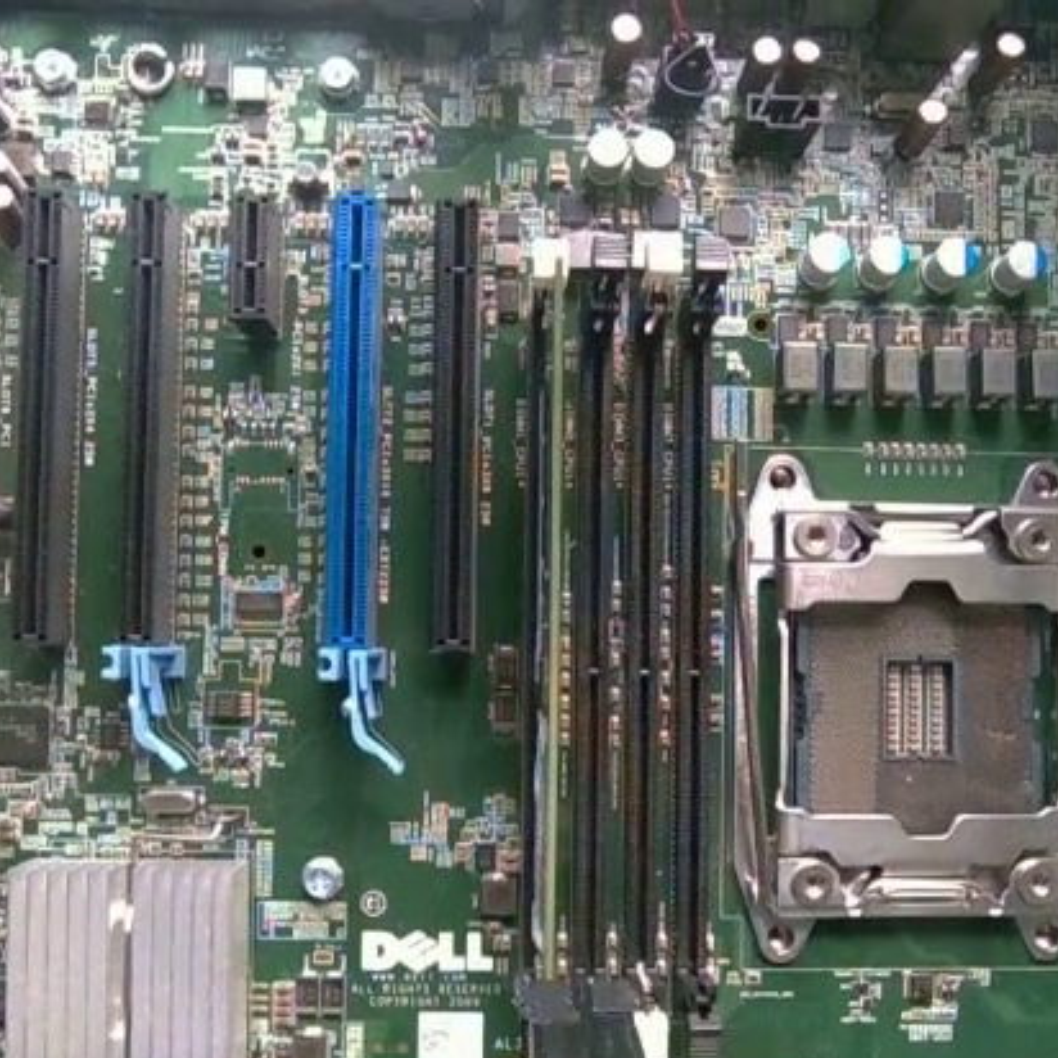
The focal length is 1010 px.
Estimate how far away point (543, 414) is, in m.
0.206
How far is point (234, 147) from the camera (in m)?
0.210
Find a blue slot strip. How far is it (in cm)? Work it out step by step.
Pixel: (353, 661)
Edge pixels: (340, 196), (360, 748)
Span in pixels = √((360 - 340)² + (748 - 196)²) = 552 px
Physical span ≈ 10.9 cm
Distance = focal length · physical span / span in pixels = 1010 · 10.9 / 552 = 19.9 cm
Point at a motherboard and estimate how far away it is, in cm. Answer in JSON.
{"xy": [460, 520], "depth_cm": 20.5}
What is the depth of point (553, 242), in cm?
19.2
